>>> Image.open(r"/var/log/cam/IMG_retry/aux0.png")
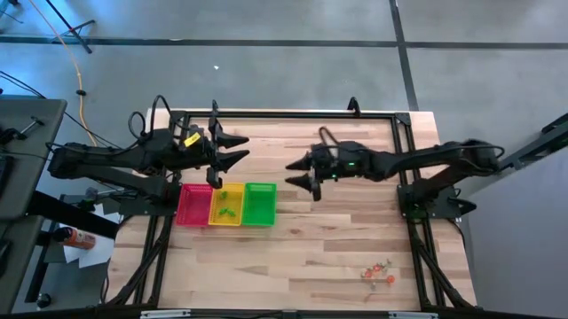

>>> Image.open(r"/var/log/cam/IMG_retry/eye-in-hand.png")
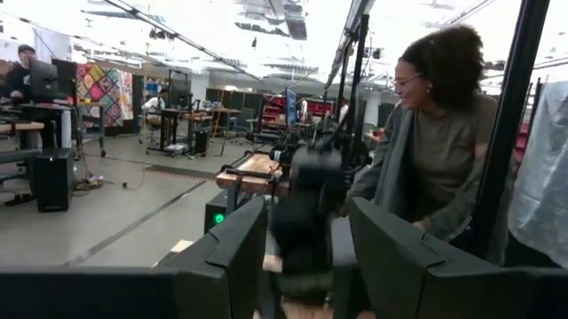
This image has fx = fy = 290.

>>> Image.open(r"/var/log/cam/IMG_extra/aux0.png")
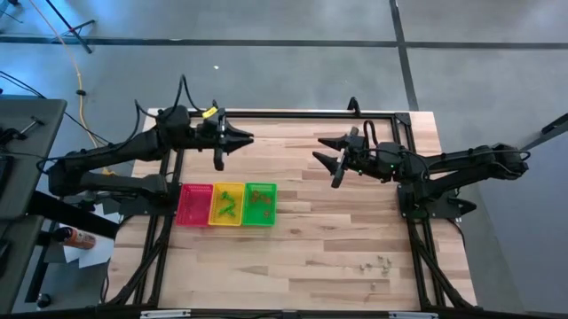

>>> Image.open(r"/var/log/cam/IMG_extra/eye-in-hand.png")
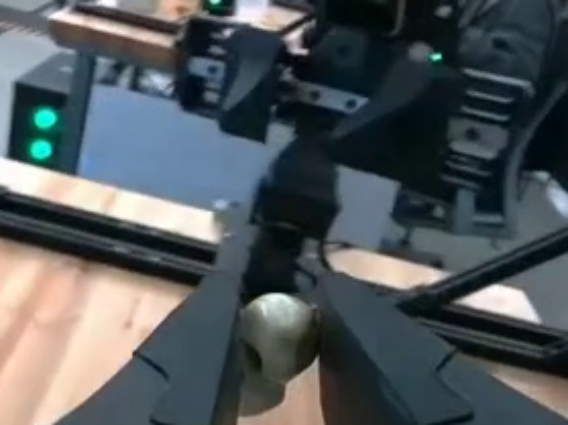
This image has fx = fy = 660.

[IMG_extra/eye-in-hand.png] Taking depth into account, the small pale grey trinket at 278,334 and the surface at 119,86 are 5.3 ft apart.
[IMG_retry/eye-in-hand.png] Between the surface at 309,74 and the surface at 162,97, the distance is 9.6 ft.
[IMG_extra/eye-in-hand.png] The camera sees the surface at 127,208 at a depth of 2.7 ft.
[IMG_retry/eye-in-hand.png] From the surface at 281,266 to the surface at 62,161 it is 11.2 ft.
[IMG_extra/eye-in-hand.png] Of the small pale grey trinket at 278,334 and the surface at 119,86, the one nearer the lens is the small pale grey trinket at 278,334.
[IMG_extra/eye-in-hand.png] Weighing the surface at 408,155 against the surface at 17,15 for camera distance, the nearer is the surface at 408,155.
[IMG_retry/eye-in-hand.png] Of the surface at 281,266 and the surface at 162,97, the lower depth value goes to the surface at 281,266.
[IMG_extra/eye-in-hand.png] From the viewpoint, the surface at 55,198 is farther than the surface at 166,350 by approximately 2.3 ft.
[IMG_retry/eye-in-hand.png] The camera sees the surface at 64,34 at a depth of 16.1 ft.
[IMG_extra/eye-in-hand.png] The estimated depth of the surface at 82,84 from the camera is 5.7 ft.
